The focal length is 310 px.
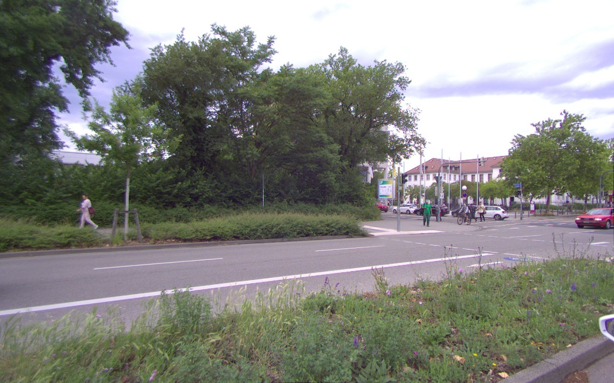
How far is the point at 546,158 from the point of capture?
39.0 m

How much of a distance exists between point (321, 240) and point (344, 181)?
13.8 m

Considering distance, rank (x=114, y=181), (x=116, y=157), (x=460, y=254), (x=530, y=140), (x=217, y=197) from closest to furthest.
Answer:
(x=460, y=254), (x=116, y=157), (x=114, y=181), (x=217, y=197), (x=530, y=140)

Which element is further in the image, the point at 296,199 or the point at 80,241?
the point at 296,199

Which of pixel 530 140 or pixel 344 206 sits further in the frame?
pixel 530 140

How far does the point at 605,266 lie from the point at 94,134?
13394mm

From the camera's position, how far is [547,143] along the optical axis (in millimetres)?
38385

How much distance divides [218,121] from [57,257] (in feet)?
35.3

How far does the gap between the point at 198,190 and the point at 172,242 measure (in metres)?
8.02

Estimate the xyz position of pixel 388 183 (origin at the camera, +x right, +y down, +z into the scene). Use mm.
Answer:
(13619, -1774, 54444)

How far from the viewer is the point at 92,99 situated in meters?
10.3

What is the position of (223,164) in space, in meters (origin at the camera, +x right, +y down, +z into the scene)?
(-6.82, -2.20, 25.00)

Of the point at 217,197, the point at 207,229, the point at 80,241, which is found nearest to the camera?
the point at 80,241

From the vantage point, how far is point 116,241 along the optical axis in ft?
33.8

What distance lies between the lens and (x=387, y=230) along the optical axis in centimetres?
1665

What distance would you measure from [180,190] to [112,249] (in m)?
8.76

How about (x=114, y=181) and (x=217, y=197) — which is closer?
(x=114, y=181)

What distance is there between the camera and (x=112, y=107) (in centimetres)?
1050

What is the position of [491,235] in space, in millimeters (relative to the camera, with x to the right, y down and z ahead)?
(8741, 1907, 15111)

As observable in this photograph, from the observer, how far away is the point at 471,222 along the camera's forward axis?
25.3m

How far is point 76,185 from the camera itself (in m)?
15.6

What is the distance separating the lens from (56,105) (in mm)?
31759

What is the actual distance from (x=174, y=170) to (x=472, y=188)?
58908 millimetres
